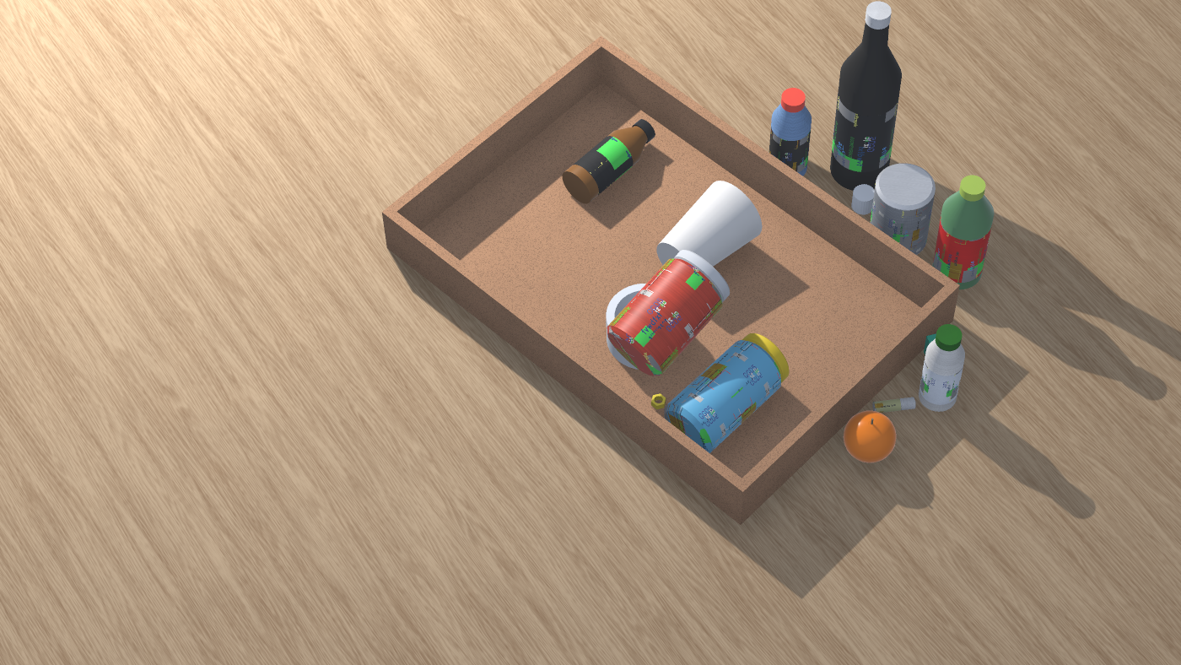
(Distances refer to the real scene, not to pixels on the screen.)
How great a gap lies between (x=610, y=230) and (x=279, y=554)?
61.0 cm

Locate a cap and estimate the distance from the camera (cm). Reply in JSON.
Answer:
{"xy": [863, 199], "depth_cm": 302.5}

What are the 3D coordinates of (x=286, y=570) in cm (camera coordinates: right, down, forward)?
(-35.4, 27.7, 276.0)

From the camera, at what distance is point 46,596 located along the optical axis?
2.745m

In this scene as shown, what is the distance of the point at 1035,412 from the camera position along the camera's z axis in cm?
287.0

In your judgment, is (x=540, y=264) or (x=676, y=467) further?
(x=540, y=264)

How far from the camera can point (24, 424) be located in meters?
2.881

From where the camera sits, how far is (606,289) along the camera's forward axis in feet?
9.781

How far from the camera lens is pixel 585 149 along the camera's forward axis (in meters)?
3.111

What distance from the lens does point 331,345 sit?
9.651 ft

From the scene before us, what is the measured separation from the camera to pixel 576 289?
117.37 inches

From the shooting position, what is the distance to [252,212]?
10.051 ft

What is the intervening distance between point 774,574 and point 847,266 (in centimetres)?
45.4

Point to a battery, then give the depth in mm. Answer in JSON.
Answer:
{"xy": [894, 405], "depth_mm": 2863}

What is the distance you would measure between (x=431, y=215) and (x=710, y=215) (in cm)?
36.6

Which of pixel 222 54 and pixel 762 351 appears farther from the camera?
pixel 222 54

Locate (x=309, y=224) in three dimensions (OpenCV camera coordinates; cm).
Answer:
(-36.2, -13.8, 305.0)

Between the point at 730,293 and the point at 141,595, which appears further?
the point at 730,293

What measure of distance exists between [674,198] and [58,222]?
79.5cm
